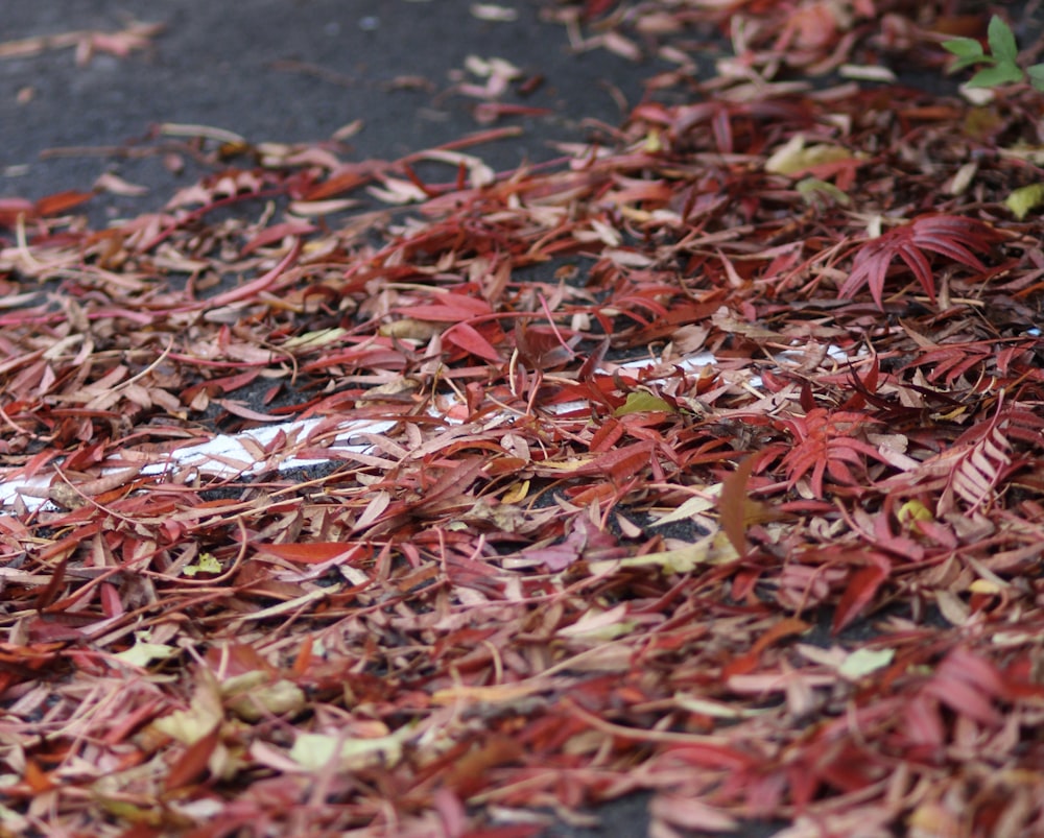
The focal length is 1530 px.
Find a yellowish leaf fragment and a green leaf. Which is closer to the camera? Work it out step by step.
Yellowish leaf fragment: pixel (347, 751), depth ≈ 83.3 cm
Green leaf: pixel (642, 404), depth ≈ 101.0 cm
Compare the depths: 83.3 < 101.0
Closer: yellowish leaf fragment
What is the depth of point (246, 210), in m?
1.434
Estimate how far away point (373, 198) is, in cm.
143.4
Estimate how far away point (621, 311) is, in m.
1.153
